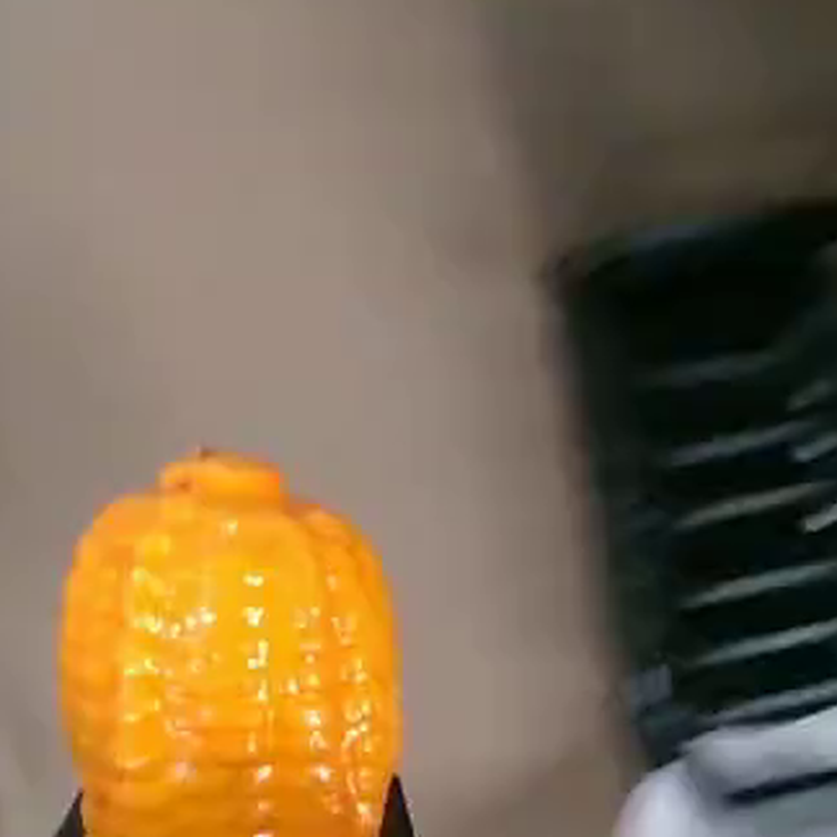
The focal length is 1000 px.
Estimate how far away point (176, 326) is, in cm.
42.4
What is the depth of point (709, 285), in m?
0.408
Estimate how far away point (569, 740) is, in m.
0.448
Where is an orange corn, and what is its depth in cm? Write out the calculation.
Location: (228, 649)
Edges: (80, 778), (395, 759)
Size in pixels = sqrt((395 - 80)**2 + (778 - 759)**2) = 316 px
Actual size ~ 3.8 cm
Depth = focal length * actual size / size in pixels = 1000 * 3.8 / 316 = 12.0 cm
